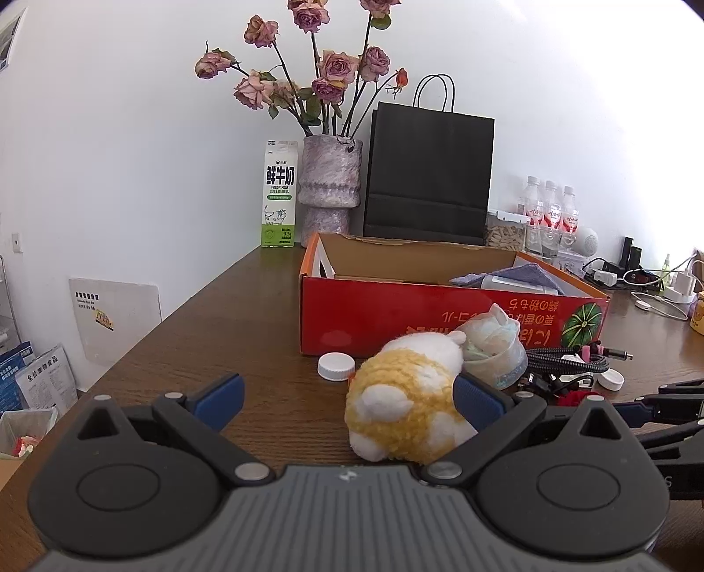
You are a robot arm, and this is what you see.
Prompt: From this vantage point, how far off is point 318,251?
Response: around 38.5 centimetres

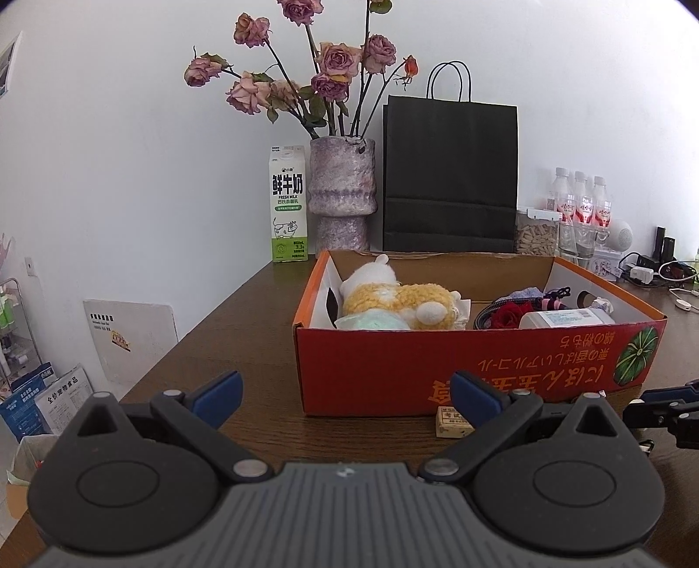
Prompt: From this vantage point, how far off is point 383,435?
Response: around 19.9 centimetres

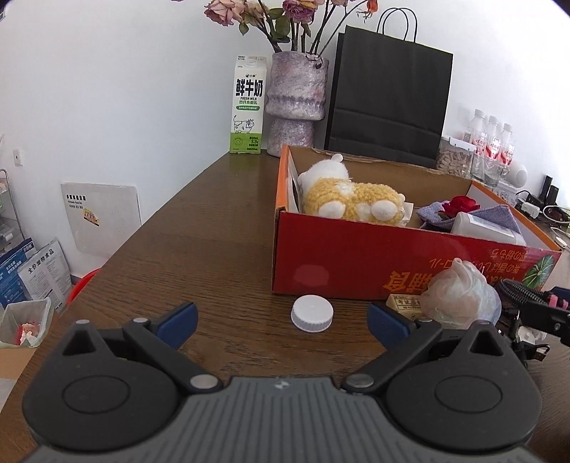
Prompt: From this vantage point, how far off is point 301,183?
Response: around 31.0 centimetres

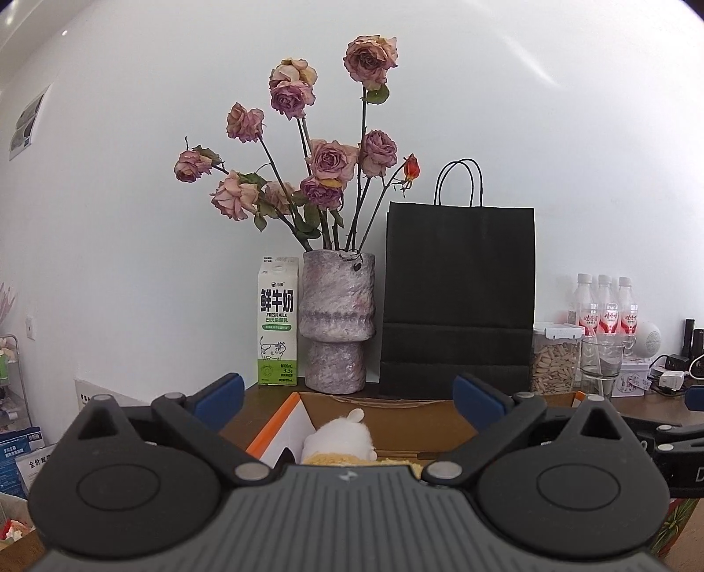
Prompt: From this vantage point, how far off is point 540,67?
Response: around 54.8 centimetres

